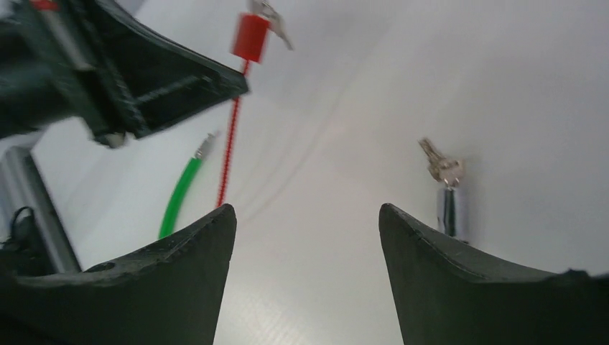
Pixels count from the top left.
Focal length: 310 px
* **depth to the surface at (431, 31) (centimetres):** 29.8
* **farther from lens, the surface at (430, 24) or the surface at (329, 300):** surface at (430, 24)
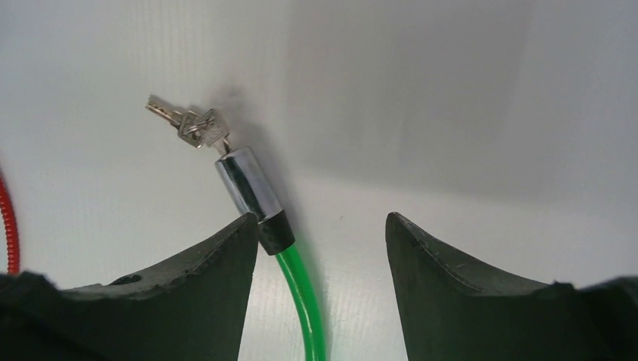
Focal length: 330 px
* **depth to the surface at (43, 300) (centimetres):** 4.1
